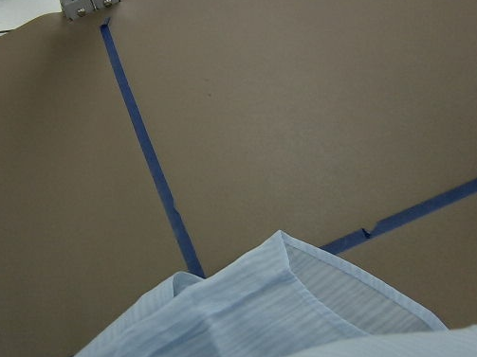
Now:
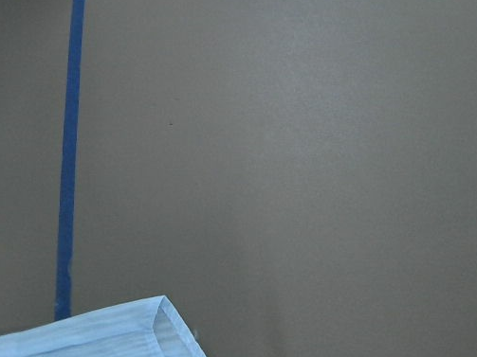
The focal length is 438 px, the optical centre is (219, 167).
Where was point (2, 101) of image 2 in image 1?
[78, 129]
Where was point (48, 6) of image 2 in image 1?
[90, 60]
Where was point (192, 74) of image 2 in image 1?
[219, 64]
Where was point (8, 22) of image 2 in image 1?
[62, 79]
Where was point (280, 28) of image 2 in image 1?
[271, 17]
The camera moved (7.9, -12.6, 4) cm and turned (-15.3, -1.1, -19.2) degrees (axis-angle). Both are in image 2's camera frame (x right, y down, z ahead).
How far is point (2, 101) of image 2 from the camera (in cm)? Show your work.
In image 1: (78, 129)
Lens distortion: small
Without the rotation = (78, 129) rotated by (15.3, 1.1, 19.2) degrees = (119, -39)
Disparity in y = -39 - 101 = -140 px
Pixels from centre = -39 - 167 = -206 px
Depth = (focal length * move down - pixels from centre * move ahead) / disparity = (438 * (-12.6) - (-206) * 4) / (-140) = (-5518.8 - (-824)) / (-140) = -4694.8 / (-140) = 33.5 cm
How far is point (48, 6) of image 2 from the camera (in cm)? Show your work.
In image 1: (90, 60)
Lens distortion: small
Without the rotation = (90, 60) rotated by (15.3, 1.1, 19.2) degrees = (152, -115)
Disparity in y = -115 - 6 = -121 px
Pixels from centre = -115 - 167 = -282 px
Depth = (focal length * move down - pixels from centre * move ahead) / disparity = (438 * (-12.6) - (-282) * 4) / (-121) = (-5518.8 - (-1128)) / (-121) = -4390.8 / (-121) = 36.3 cm
